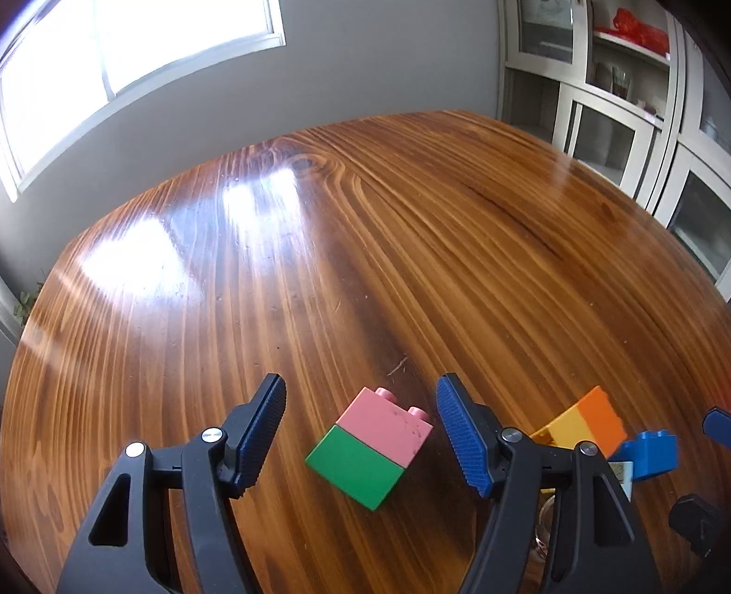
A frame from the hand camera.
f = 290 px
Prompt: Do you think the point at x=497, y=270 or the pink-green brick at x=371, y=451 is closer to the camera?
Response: pink-green brick at x=371, y=451

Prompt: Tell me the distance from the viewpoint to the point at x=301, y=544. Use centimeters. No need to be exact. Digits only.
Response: 9

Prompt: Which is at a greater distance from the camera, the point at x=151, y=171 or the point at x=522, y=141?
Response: point at x=151, y=171

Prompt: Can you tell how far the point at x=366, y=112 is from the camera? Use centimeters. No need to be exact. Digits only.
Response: 94

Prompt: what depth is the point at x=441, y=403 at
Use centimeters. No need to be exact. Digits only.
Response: 11

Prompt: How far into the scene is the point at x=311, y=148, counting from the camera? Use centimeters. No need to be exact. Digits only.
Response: 38

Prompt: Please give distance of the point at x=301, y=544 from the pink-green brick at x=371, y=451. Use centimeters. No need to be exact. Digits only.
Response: 6

